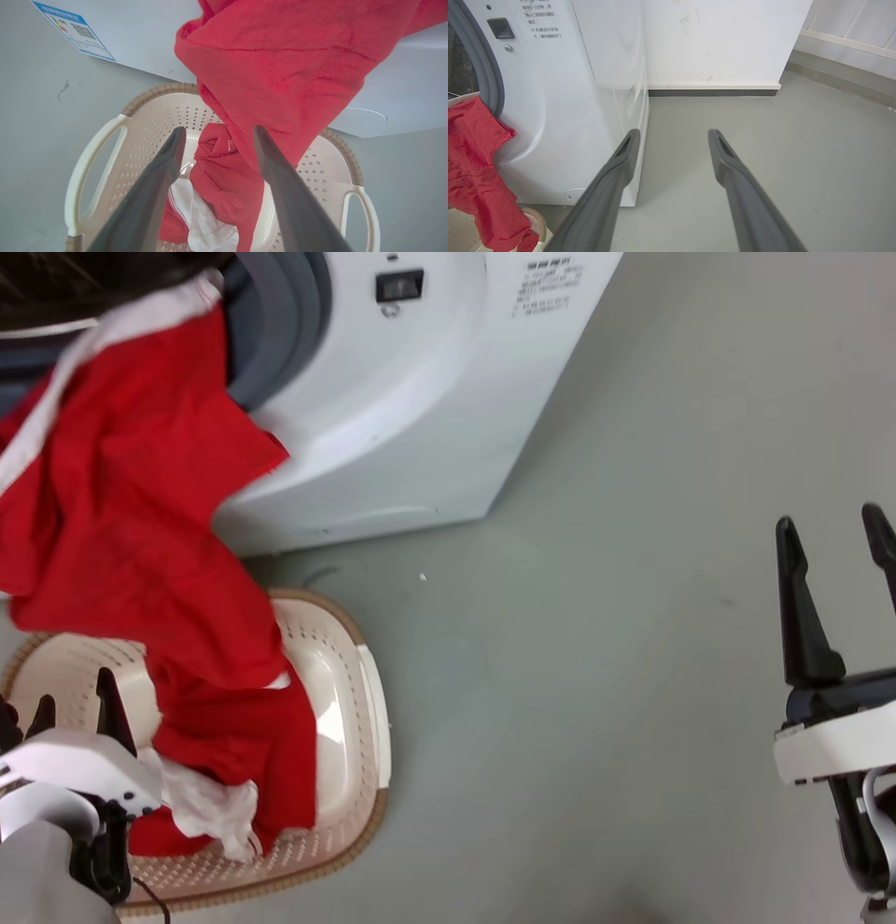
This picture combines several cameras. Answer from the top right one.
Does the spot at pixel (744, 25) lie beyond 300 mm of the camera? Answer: Yes
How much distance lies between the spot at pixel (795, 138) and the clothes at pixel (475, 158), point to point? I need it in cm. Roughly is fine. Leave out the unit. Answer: 98
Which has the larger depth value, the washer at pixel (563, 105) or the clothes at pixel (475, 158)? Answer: clothes
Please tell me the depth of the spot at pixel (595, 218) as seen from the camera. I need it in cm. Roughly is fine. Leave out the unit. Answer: 6
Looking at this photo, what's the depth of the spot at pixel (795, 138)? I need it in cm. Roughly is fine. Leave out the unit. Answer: 72
